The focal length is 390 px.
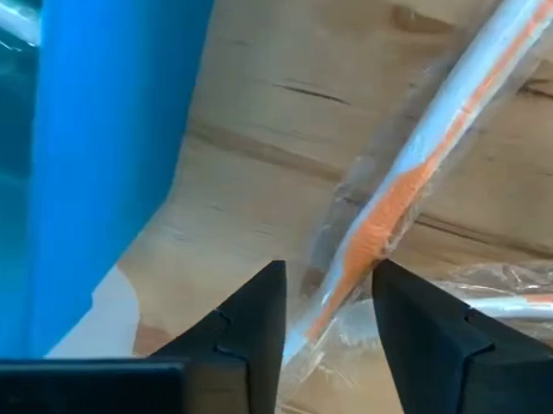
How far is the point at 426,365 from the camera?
0.071 metres

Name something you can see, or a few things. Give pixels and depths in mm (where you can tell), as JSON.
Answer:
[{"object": "white-and-orange toothbrush", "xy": [411, 159], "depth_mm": 101}, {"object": "clear wrapper", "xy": [320, 235]}]

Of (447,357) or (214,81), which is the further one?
(214,81)

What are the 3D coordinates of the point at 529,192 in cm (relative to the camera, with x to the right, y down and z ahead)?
(6.7, -0.4, 9.9)

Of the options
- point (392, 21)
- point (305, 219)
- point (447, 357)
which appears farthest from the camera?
point (305, 219)

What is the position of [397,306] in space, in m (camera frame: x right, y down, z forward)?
(0.027, 0.022, 0.084)

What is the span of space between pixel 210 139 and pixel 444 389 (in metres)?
0.083

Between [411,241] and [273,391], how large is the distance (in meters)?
0.056

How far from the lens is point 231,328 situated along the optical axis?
2.62 inches

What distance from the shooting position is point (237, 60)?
10.4 cm

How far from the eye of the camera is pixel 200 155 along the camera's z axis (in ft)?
0.373

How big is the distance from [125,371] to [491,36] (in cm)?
10.0

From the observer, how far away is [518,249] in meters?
0.104

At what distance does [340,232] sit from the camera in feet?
0.373

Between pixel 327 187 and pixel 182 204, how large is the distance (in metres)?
0.044

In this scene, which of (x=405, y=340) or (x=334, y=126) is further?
(x=334, y=126)

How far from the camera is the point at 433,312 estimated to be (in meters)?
0.071

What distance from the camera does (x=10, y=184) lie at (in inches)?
4.75
